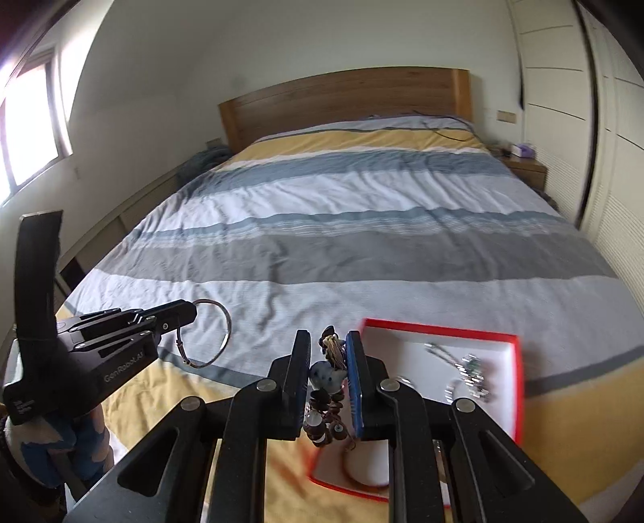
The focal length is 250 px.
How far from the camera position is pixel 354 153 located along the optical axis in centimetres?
107.3

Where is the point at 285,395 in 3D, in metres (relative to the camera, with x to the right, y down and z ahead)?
(-0.014, 0.039, 0.073)

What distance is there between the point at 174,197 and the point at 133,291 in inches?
28.47

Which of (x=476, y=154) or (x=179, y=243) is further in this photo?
(x=476, y=154)

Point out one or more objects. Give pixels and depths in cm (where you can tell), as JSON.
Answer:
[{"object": "tray", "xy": [519, 378], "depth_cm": 19.5}, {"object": "thin silver bangle", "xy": [219, 334]}]

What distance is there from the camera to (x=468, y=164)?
0.828 metres

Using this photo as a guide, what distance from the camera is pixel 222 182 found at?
1138 millimetres

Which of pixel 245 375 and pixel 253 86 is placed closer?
pixel 245 375

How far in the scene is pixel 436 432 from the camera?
61mm

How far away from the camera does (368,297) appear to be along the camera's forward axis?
14.71 inches

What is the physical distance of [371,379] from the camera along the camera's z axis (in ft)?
0.268

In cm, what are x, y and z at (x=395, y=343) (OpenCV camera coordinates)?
(8.8, 9.0, 30.5)

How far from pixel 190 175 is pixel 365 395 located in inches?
81.85

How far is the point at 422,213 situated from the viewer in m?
0.540

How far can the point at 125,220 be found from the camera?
4.140 ft

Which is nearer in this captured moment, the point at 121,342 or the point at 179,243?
the point at 121,342

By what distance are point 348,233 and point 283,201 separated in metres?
0.301

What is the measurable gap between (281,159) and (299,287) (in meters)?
1.018
